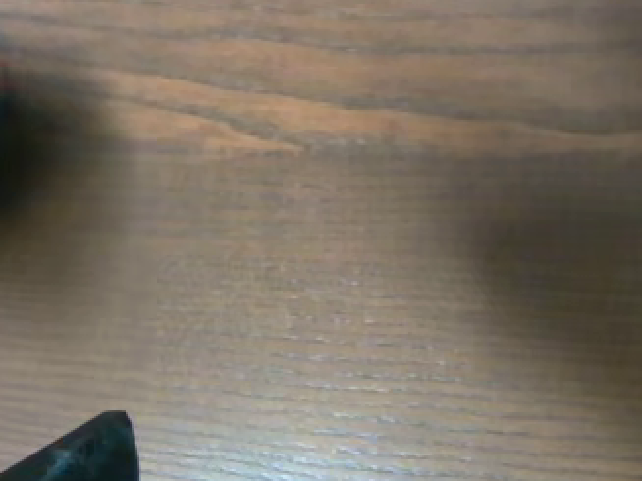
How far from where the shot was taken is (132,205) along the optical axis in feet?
0.916

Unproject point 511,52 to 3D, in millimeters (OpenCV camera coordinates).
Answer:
(81, -80, 260)

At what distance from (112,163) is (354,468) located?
162mm

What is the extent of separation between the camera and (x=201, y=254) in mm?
267

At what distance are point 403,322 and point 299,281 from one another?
0.146ft

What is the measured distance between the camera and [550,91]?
9.90 inches

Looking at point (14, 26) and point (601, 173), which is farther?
point (14, 26)

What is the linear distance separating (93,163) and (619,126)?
22.2 centimetres

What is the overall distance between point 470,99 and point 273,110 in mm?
83

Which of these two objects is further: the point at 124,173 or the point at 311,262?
the point at 124,173

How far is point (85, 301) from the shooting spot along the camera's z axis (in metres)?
0.273

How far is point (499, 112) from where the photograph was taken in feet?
0.833

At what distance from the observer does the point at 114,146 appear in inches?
11.35

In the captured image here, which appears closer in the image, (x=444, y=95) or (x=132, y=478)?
(x=132, y=478)

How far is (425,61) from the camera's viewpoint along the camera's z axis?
267 mm

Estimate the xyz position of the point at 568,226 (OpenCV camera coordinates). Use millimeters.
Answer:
(96, -5, 237)

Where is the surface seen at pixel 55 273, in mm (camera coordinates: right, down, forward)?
(-108, 14, 279)

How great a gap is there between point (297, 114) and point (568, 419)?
16.2 centimetres

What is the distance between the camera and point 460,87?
0.261 m

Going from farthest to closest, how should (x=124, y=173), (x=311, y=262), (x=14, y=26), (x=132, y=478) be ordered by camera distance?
(x=14, y=26)
(x=124, y=173)
(x=311, y=262)
(x=132, y=478)

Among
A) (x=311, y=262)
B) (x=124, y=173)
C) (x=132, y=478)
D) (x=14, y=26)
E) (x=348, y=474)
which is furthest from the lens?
(x=14, y=26)

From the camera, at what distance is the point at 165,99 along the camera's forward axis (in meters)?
0.289

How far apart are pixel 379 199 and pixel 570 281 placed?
81 mm
